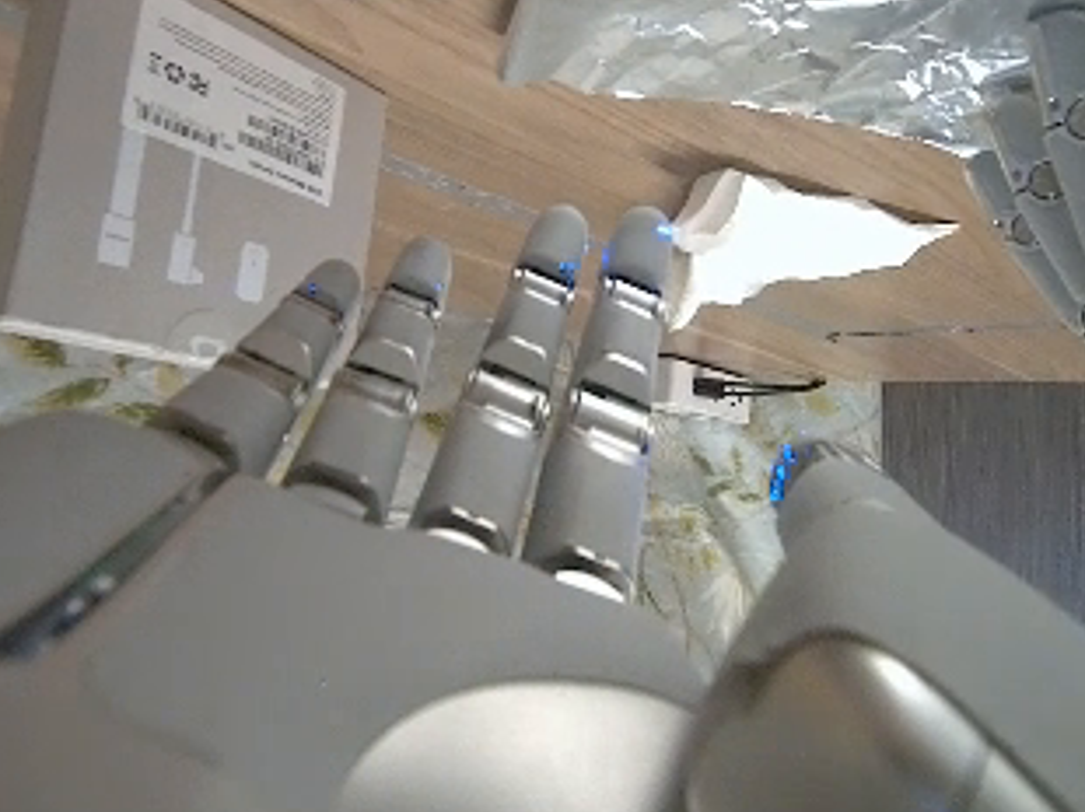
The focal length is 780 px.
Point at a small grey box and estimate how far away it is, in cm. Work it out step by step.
Position in the image: (190, 155)
Edge pixels: (13, 121), (373, 198)
Apparent size = √((373 − 13)² + (198 − 121)²) = 368 px
True size ≈ 10.8 cm
Depth = focal length × true size / apparent size = 780 × 10.8 / 368 = 22.9 cm
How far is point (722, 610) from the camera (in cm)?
84.6
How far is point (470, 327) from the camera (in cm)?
69.3
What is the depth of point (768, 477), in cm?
90.1
